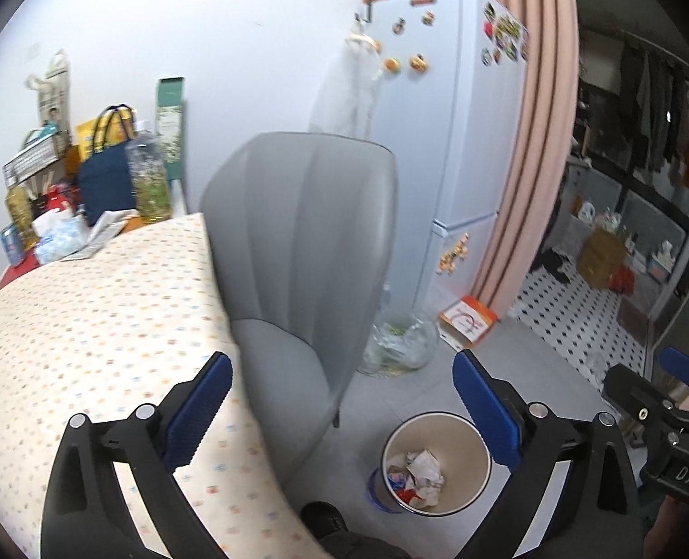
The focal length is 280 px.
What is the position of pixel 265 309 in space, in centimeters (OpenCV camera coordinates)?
(-20.5, 7.8, 70.2)

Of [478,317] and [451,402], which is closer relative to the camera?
[451,402]

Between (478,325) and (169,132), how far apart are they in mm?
1480

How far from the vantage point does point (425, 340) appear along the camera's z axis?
0.967m

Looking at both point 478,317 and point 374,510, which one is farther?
point 478,317

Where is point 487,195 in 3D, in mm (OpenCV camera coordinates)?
(570, -331, 973)

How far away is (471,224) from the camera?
100.3 centimetres

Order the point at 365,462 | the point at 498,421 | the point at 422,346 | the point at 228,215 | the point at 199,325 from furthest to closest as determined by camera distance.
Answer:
the point at 422,346
the point at 365,462
the point at 228,215
the point at 199,325
the point at 498,421

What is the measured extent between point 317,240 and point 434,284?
665 millimetres

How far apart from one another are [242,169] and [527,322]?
161.4cm

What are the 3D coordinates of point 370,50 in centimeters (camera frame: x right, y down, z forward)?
(10.2, -86.8, 78.9)

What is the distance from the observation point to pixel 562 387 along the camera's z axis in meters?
1.003

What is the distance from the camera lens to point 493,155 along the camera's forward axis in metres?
0.853

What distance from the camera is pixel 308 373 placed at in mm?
598

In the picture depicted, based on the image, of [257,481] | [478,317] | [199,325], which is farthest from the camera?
[478,317]

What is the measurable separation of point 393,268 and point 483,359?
2.032ft

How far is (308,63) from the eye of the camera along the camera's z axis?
83.7 cm

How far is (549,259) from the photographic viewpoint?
1.912 m

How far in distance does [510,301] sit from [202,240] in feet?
4.455

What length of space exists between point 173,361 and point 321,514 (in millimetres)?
714

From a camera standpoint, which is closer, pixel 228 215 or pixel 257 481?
pixel 257 481

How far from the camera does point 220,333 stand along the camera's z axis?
0.310m

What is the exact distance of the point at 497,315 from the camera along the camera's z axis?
1304 millimetres
